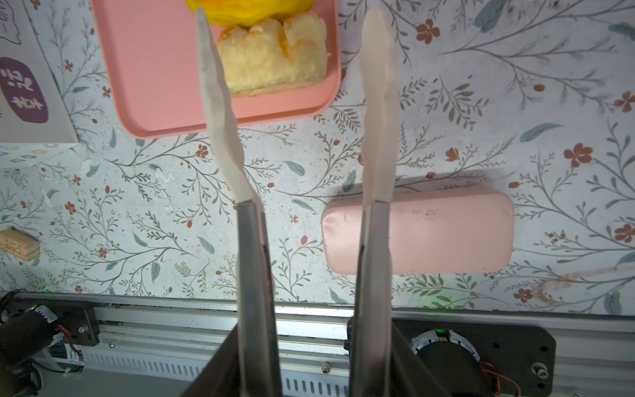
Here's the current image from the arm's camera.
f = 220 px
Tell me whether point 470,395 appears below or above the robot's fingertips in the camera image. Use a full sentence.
In the camera image, point 470,395 is below the robot's fingertips.

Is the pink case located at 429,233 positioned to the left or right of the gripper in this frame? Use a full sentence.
The pink case located at 429,233 is positioned to the gripper's right.

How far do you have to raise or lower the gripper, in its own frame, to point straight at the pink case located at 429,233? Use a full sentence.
In the gripper frame, the vertical correction needed to align with the pink case located at 429,233 is 3.0 centimeters down.

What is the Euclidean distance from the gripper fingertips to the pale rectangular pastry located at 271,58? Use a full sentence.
The distance from the fingertips to the pale rectangular pastry located at 271,58 is 16.8 centimeters.

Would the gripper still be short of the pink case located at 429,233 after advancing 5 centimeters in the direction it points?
yes

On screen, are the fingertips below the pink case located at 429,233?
Yes.

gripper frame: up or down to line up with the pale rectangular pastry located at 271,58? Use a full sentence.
To aim directly at the pale rectangular pastry located at 271,58, the end effector must shift, in its own frame, up.

